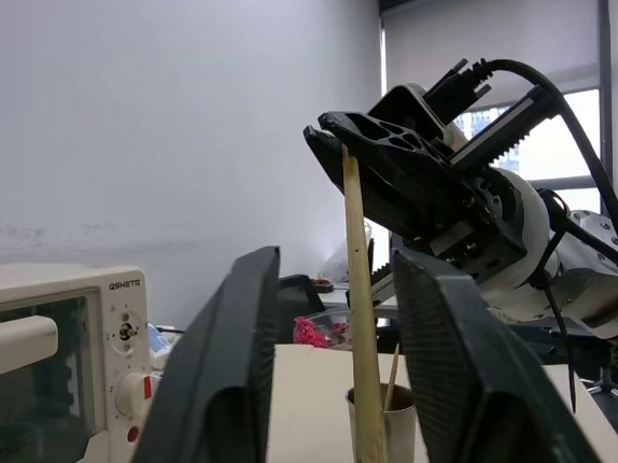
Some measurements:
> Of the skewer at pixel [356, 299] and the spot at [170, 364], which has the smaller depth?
the spot at [170, 364]
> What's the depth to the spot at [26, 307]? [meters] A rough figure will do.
0.30 meters
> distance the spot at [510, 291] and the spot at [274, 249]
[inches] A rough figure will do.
7 inches
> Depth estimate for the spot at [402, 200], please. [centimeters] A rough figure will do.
18 centimeters
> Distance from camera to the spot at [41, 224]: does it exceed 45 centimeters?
yes
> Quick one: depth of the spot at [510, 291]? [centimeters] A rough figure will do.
24 centimeters
